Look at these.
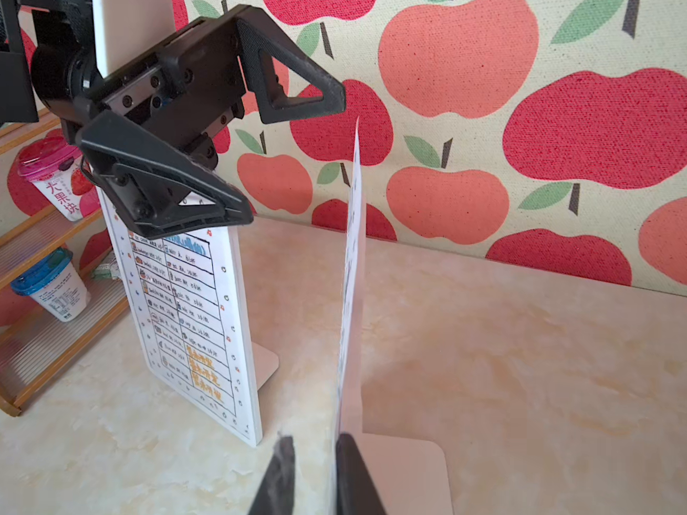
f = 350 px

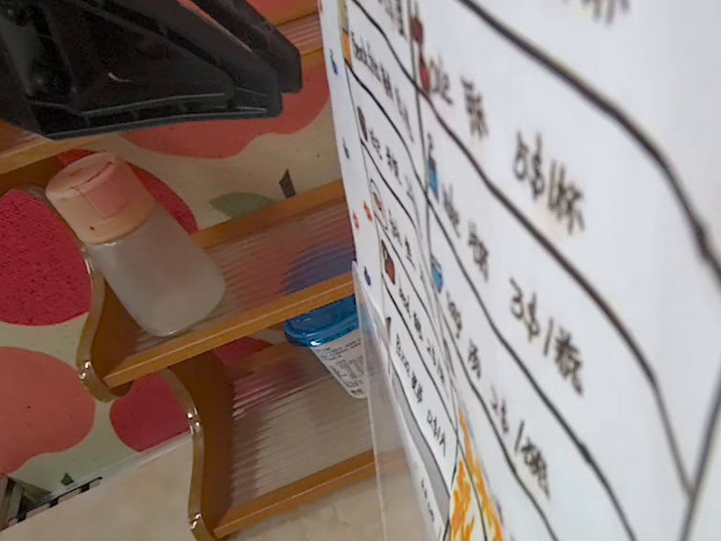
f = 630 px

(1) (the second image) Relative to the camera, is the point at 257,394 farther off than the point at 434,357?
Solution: Yes.
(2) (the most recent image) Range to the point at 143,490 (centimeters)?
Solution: About 65.5 cm.
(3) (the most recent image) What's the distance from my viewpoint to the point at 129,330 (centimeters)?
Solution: About 54.4 cm.
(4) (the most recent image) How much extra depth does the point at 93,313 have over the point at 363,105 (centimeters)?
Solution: About 38.5 cm.
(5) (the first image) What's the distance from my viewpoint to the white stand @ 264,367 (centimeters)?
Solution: About 49.3 cm.
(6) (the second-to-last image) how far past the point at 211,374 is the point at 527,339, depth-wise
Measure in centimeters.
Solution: About 6.3 cm.
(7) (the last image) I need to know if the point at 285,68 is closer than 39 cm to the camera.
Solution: Yes.
